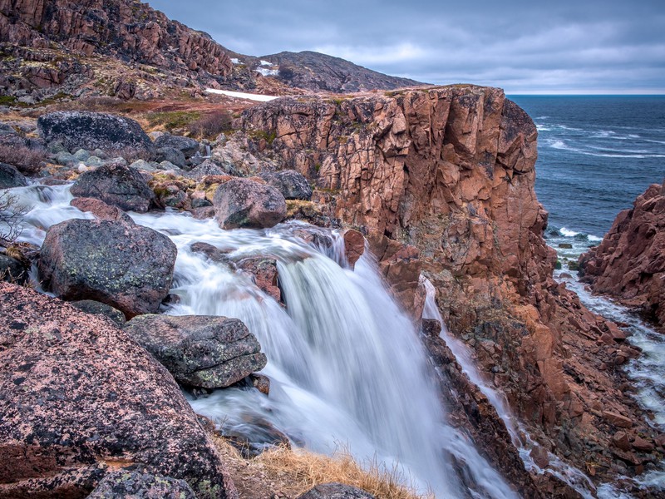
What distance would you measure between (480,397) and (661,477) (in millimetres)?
9439

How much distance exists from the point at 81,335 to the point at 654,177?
95.1 meters

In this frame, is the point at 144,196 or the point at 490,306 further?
the point at 490,306

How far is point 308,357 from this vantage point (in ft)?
37.0

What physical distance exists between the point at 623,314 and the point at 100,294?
37.9 m

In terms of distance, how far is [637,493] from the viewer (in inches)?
715

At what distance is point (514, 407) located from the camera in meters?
20.8

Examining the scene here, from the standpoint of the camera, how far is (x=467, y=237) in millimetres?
27203

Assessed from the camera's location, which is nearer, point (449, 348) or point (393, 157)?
point (449, 348)

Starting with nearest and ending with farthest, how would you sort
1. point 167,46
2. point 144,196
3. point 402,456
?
1. point 402,456
2. point 144,196
3. point 167,46

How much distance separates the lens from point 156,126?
91.5 feet

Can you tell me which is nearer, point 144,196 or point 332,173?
point 144,196

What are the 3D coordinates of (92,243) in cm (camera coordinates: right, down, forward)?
(-471, -12, 889)

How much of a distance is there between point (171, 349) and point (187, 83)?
49618mm

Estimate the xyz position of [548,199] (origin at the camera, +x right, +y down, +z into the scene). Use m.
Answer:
(33.92, -7.91, 71.19)

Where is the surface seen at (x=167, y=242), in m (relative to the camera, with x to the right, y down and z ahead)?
(-3.60, -0.15, 9.87)

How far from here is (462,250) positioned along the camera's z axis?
26.8m

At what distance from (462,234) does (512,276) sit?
432 centimetres

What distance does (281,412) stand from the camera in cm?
817

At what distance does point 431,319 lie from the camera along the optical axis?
2002 centimetres

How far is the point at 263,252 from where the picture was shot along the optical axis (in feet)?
42.2

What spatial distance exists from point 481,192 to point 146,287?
928 inches

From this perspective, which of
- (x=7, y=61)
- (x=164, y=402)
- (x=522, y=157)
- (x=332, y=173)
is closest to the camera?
(x=164, y=402)
